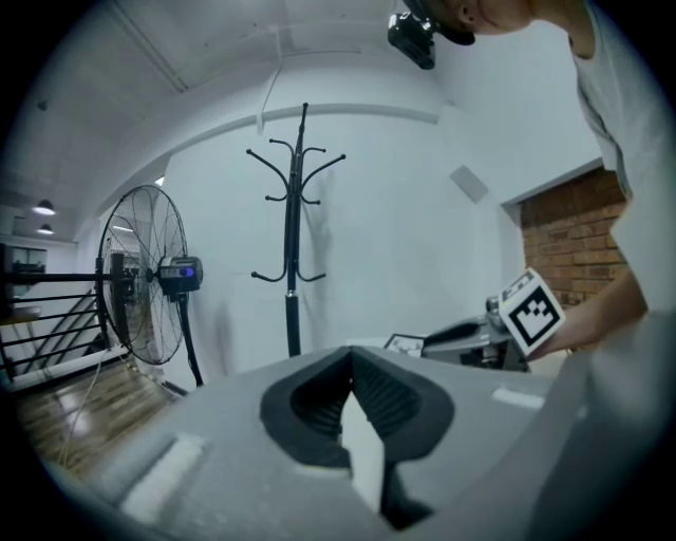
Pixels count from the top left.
Using depth, how far is the surface at x=319, y=159 from the surface at x=300, y=189 in centimeters? A rough figure will do. -> ~40 centimetres
Give me the range from the camera to the surface at x=281, y=329. [centimeters] A rough figure will do. -> Close to 76 centimetres.
Estimate how far from the lens the surface at x=394, y=239 is. [centimeters] A rough figure will do. -> The surface at x=394, y=239 sits about 78 centimetres away.
the depth at the surface at x=300, y=189 in centimeters? A rough figure will do. -> That's 57 centimetres.
